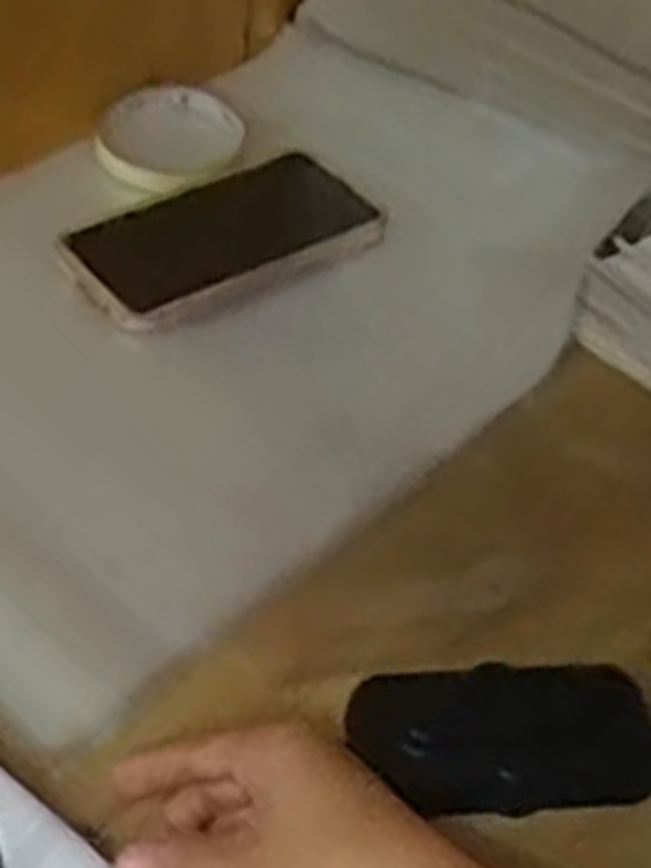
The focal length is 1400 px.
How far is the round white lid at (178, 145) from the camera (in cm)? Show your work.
Edge pixels: (94, 136), (245, 136)
Real span across the view ~ 8.1 cm
Apparent span = 245 - 94 = 151 px
Depth = focal length * real span / apparent span = 1400 * 8.1 / 151 = 75.1 cm
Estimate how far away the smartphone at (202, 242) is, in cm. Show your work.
Edge pixels: (89, 295), (365, 196)
Real span across the view ~ 14.6 cm
Apparent span = sqrt((365 - 89)**2 + (295 - 196)**2) = 293 px
Depth = focal length * real span / apparent span = 1400 * 14.6 / 293 = 69.8 cm
